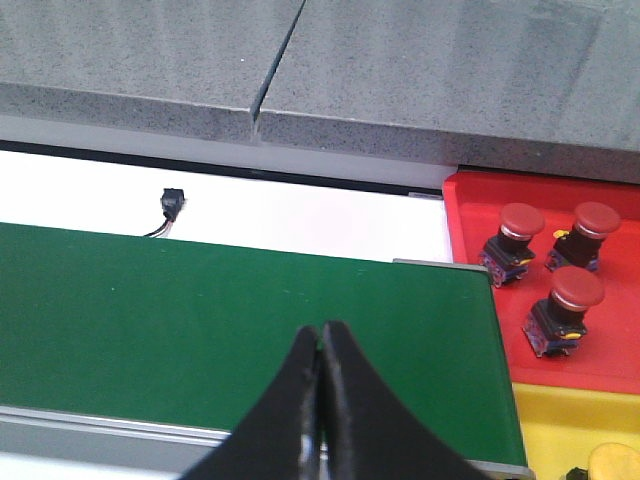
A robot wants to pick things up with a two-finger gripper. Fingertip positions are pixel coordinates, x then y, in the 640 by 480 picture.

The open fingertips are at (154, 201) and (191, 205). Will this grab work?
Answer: Yes

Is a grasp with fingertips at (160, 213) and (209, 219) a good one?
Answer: No

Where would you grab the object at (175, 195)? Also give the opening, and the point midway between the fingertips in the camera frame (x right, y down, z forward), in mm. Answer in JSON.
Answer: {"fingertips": [[147, 202], [198, 206]], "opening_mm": 55, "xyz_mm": [-154, -26, 528]}

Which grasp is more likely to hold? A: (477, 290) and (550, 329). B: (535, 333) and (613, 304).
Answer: B

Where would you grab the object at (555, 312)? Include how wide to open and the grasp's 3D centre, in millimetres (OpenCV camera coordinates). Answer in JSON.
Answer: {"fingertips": [[527, 288], [602, 329]], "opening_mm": 59, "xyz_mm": [195, 63, 392]}

